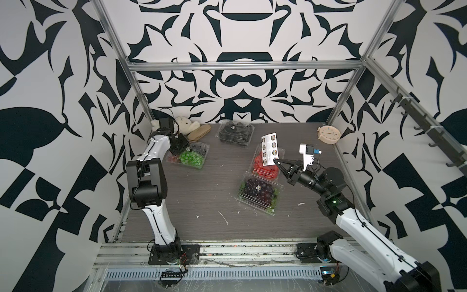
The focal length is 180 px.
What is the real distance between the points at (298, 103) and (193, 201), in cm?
83.9
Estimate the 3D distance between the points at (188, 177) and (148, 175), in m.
0.43
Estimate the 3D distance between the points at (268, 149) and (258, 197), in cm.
26.5
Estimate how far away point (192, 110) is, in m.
1.19
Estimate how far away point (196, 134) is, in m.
1.13
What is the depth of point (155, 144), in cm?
63.5
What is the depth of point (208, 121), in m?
1.26
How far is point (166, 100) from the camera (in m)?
1.13
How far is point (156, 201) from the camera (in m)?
0.54
